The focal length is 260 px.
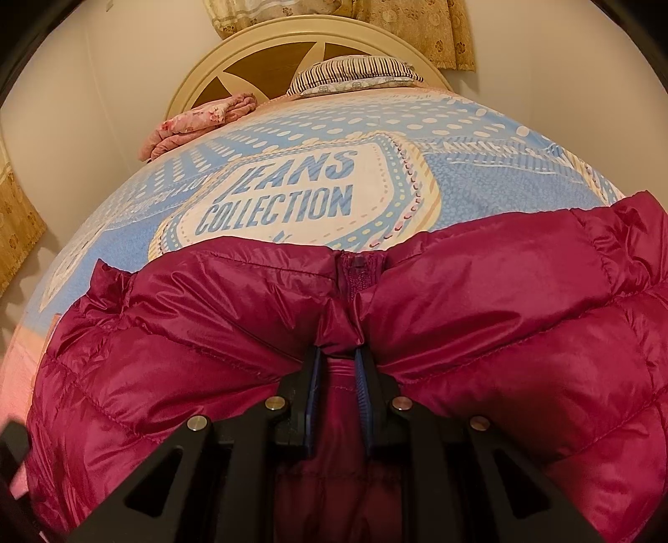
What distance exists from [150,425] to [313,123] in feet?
1.920

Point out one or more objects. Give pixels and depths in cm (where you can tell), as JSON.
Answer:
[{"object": "folded pink floral cloth", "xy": [196, 121], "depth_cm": 78.5}, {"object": "cream headboard", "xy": [259, 54]}, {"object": "jacket", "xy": [479, 333], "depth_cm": 9.2}, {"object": "striped pillow", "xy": [355, 70], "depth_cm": 79.0}]

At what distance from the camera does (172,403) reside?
95 mm

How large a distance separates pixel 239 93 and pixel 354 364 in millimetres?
1581

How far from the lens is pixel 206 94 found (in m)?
1.066

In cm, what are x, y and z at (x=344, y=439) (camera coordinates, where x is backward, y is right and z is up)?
(-8.2, 0.3, -5.4)

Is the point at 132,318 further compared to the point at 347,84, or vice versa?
the point at 347,84

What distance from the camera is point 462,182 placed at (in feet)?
0.742

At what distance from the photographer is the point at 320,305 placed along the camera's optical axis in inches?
4.53

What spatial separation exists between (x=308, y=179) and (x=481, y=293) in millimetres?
239

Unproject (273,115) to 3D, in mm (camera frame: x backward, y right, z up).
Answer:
(-688, -205, 559)

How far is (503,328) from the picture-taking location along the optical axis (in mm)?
88

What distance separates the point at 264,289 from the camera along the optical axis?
4.72 inches

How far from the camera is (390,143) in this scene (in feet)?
1.061

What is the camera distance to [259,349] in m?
0.118

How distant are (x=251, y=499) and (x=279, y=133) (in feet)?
1.905

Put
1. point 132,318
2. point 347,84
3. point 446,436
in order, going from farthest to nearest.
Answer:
point 347,84, point 132,318, point 446,436

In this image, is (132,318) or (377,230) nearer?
(132,318)
